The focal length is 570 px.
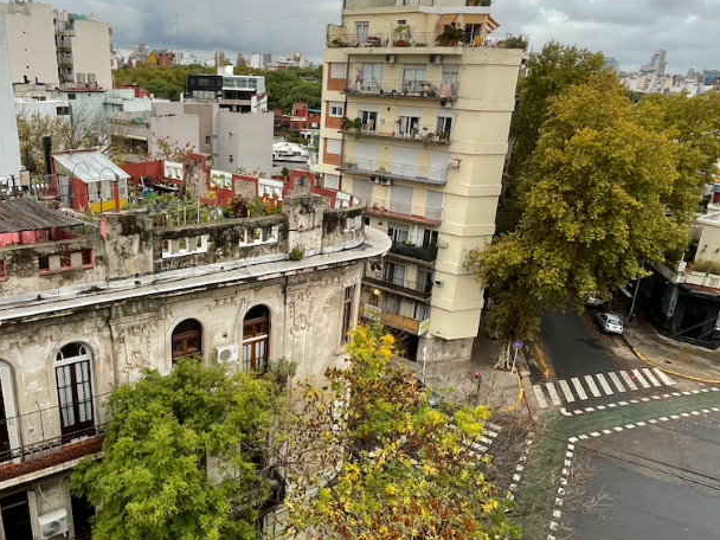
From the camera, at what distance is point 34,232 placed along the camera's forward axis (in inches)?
525

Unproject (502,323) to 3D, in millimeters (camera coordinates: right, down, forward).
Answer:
(7800, 3004, 34380)

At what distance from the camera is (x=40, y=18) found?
6916 centimetres

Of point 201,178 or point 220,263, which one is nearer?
point 220,263

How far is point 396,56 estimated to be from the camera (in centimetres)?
3293

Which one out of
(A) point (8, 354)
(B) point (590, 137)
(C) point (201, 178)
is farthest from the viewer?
(B) point (590, 137)

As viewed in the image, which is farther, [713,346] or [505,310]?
[713,346]

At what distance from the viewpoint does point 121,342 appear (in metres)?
13.6

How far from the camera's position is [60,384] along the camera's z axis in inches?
520

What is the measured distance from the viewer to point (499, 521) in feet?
52.4

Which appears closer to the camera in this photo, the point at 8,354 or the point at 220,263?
the point at 8,354

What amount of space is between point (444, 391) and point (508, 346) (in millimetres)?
16795

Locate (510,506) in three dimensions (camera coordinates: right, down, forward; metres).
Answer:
(3.99, 6.50, 16.81)

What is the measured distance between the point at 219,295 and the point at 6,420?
6008 millimetres

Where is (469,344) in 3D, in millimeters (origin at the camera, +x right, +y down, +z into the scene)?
(6394, 4484, 36785)

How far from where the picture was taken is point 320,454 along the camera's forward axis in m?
16.4

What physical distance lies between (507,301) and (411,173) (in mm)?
9053

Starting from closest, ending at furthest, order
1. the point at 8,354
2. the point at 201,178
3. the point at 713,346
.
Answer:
the point at 8,354
the point at 201,178
the point at 713,346

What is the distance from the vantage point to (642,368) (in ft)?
127

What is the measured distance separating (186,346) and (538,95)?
30452mm

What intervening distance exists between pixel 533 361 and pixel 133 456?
3071 centimetres

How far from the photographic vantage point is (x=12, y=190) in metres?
17.8

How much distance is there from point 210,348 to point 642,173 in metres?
23.2
